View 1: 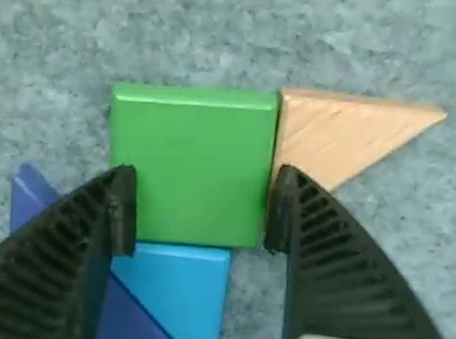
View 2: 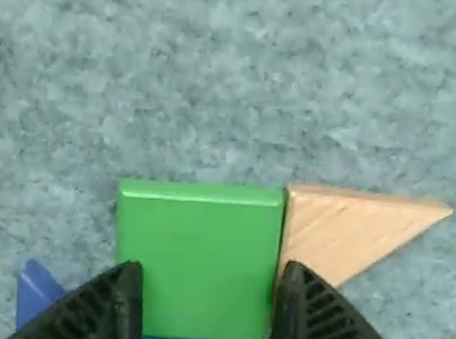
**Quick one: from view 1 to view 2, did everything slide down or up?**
Down

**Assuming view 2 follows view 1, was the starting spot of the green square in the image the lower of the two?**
No

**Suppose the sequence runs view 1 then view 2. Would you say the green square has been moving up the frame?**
No

